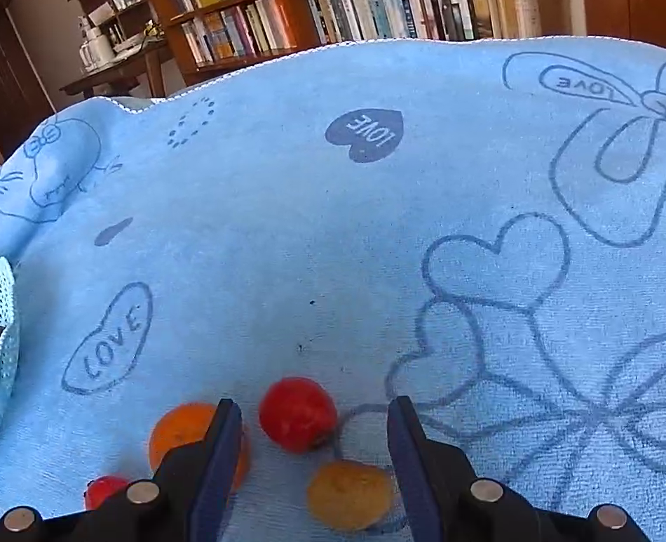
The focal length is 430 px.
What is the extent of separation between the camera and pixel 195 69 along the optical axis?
5.954ft

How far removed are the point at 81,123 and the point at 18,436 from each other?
36.2 cm

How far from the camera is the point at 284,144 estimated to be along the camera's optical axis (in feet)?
1.121

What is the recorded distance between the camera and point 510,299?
0.183 metres

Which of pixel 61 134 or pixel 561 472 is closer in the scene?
pixel 561 472

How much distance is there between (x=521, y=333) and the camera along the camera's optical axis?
0.556 feet

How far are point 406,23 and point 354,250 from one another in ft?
3.750

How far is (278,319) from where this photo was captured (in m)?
0.213

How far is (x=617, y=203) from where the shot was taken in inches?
7.92

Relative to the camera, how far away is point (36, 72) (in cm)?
415.1

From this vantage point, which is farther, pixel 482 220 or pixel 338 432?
pixel 482 220

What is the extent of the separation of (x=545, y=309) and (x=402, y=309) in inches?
2.59

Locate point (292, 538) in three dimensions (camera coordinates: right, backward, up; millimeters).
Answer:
(-14, -134, -97)

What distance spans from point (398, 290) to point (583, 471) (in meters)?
0.118

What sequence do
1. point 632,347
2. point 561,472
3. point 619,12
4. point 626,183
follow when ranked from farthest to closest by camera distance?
point 619,12 → point 626,183 → point 632,347 → point 561,472

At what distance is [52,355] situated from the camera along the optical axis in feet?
0.770

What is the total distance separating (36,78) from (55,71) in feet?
3.425

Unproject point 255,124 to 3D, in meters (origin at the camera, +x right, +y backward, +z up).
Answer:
(-0.071, -0.382, 0.137)

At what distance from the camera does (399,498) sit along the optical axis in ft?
0.451

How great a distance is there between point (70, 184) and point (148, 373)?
0.957 ft

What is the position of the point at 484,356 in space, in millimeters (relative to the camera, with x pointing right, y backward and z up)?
(63, -168, -34)

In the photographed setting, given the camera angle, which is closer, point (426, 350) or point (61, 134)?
point (426, 350)

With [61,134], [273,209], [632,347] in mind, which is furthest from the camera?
[61,134]
